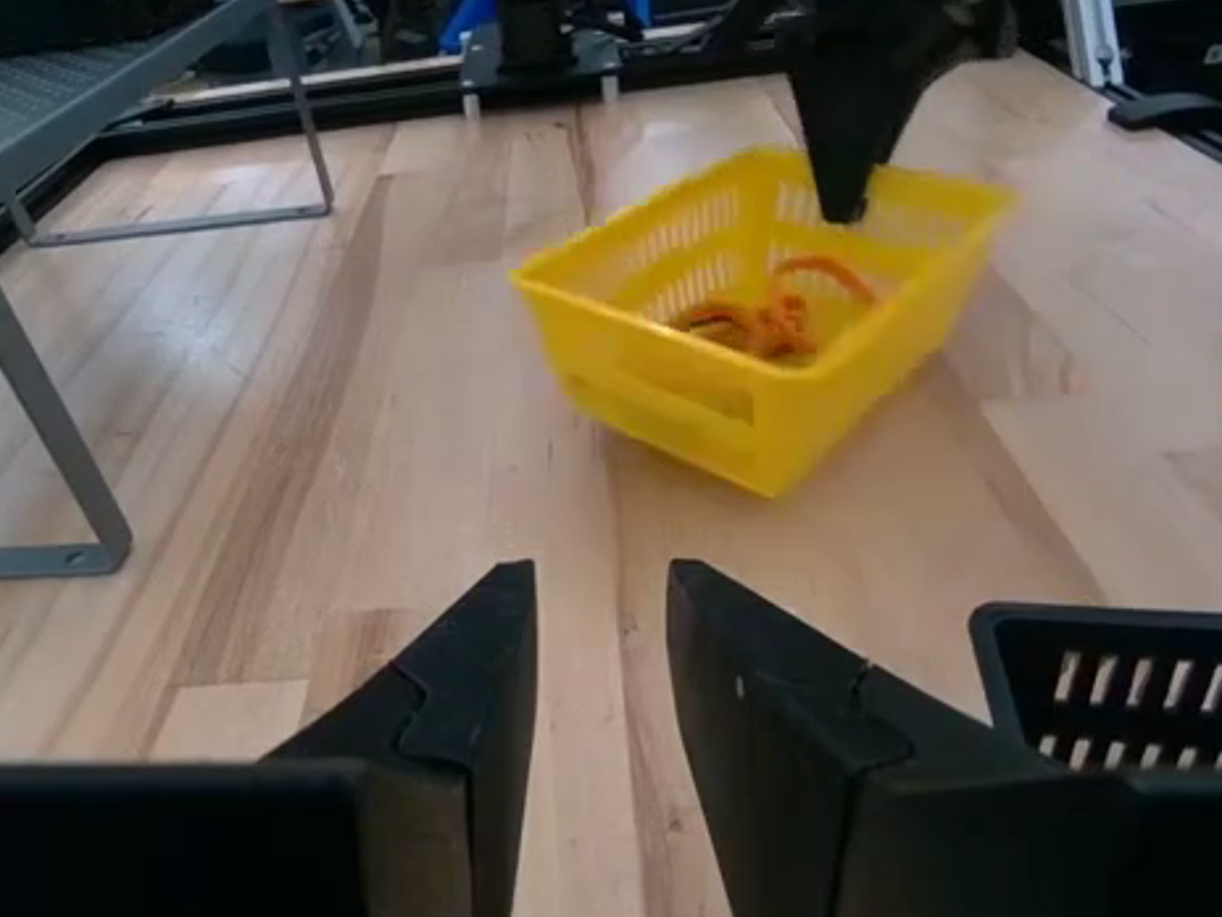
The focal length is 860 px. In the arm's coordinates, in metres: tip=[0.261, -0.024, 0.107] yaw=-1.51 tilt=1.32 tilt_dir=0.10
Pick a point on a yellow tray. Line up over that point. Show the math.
Yellow tray: pixel (746, 417)
Going straight down, the gripper lands: below the image
Offset right in the image ≈ 0.048 m
Offset up in the image ≈ 0.143 m
Image right, in the arm's axes = (cos(yaw), sin(yaw)) = (cos(-1.51), sin(-1.51)) = (0.061, -0.998)
Image up, in the arm's axes = (-sin(yaw), cos(yaw)) = (0.998, 0.061)
Move = offset right * image right + offset up * image up = 0.048 * (0.061, -0.998) + 0.143 * (0.998, 0.061) = (0.146, -0.039) m
Target = tip + move = (0.261, -0.024) + (0.146, -0.039) = (0.407, -0.063) m
Length of the move = sqrt(0.146^2 + (-0.039)^2) = 0.151 m
Lined up before the move (within 0.02 m)? 0.151 >= 0.02, so no
